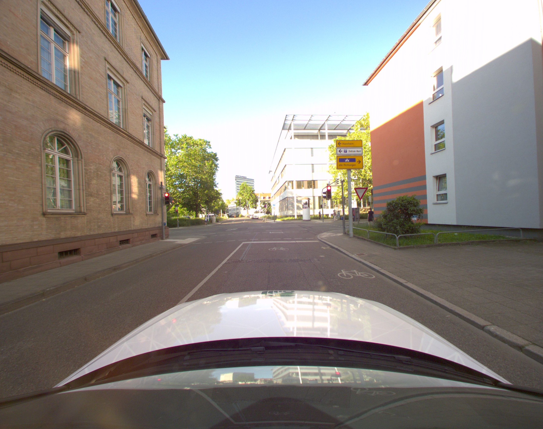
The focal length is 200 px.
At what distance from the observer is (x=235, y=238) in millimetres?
13614

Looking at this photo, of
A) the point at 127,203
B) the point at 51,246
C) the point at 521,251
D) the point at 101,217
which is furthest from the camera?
the point at 127,203

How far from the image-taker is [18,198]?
5658 millimetres

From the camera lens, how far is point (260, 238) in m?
13.1

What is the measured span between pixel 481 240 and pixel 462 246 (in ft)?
3.56

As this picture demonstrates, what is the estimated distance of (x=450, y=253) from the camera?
6.39 metres

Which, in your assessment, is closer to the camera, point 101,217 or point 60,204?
point 60,204

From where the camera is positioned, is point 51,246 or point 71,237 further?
point 71,237

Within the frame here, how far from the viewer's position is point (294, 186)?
43.2m

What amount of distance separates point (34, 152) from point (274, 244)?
29.4 ft

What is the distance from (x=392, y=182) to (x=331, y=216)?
21859 millimetres

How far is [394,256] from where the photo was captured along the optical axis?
6557mm

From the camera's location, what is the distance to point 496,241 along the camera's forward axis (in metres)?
7.46

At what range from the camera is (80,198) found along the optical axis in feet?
25.5

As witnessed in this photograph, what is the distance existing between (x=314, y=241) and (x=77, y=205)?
34.4ft

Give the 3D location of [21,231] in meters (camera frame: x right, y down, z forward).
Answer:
(-7.17, 0.52, 5.74)

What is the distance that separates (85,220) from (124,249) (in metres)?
2.46

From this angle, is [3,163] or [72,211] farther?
[72,211]

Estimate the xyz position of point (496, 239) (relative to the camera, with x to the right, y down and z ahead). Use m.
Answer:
(8.12, 0.96, 7.46)

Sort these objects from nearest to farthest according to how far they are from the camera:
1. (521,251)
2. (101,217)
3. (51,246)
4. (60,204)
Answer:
1. (521,251)
2. (51,246)
3. (60,204)
4. (101,217)

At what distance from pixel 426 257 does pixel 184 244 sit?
1148 cm

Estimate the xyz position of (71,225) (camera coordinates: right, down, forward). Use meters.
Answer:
(-7.34, 0.43, 7.31)

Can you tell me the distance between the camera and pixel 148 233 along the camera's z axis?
40.6 ft
